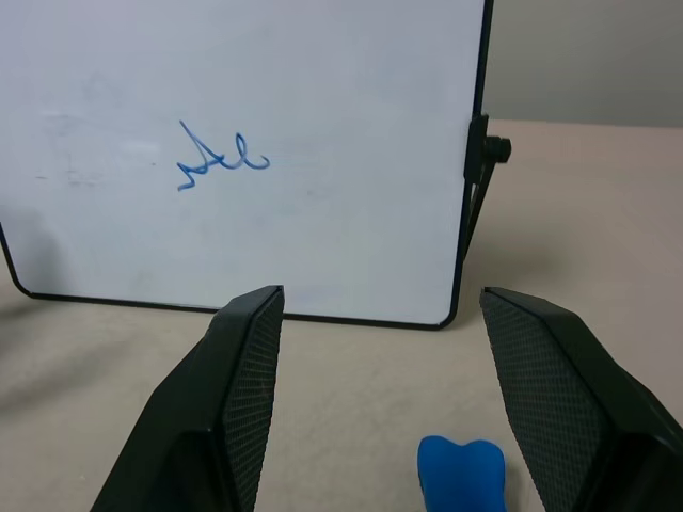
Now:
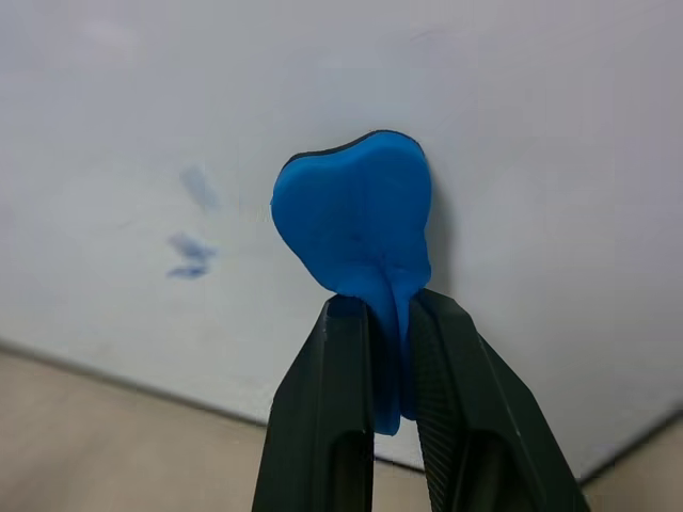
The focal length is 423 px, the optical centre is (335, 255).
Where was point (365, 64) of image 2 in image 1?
[235, 47]
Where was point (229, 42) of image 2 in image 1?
[183, 54]
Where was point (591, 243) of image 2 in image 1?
[354, 96]
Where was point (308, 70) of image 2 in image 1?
[215, 56]
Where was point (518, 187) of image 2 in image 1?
[311, 79]
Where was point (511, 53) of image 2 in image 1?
[284, 26]
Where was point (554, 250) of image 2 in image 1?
[341, 105]
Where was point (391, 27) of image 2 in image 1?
[239, 30]
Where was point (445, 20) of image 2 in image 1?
[257, 21]
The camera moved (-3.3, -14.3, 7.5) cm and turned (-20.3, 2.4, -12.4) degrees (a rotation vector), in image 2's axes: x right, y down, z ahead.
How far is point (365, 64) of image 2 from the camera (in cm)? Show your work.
Match in image 1: (235, 47)
Lens distortion: small
Corrected for the turn = (235, 47) rotated by (20.3, -2.4, 12.4) degrees = (264, -221)
Shift in y = -221 − 64 = -285 px
Pixels from centre = -221 − 255 = -476 px
Depth = (focal length × move down − pixels from centre × move ahead) / shift = (423 × (-14.3) − (-476) × 7.5) / (-285) = (-6048.9 − (-3570)) / (-285) = -2478.9 / (-285) = 8.7 cm
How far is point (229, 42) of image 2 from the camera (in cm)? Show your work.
Match in image 1: (183, 54)
Lens distortion: small
Corrected for the turn = (183, 54) rotated by (20.3, -2.4, 12.4) degrees = (193, -229)
Shift in y = -229 − 42 = -271 px
Pixels from centre = -229 − 255 = -484 px
Depth = (focal length × move down − pixels from centre × move ahead) / shift = (423 × (-14.3) − (-484) × 7.5) / (-271) = (-6048.9 − (-3630)) / (-271) = -2418.9 / (-271) = 8.9 cm
